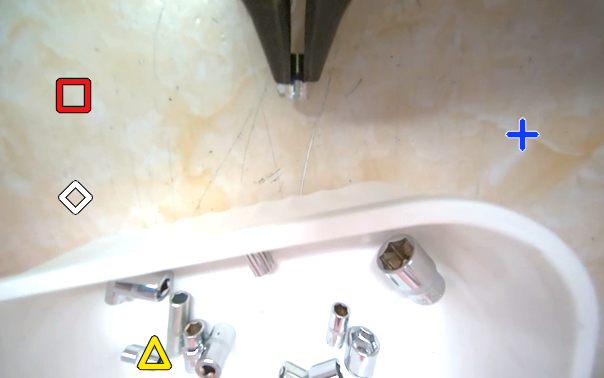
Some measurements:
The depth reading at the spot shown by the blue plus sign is 108 mm.
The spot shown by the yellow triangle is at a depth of 157 mm.
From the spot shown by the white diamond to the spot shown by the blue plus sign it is 256 mm.
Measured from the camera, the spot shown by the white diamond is 131 mm away.
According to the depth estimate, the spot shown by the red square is 114 mm from the camera.
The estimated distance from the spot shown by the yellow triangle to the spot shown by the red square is 166 mm.
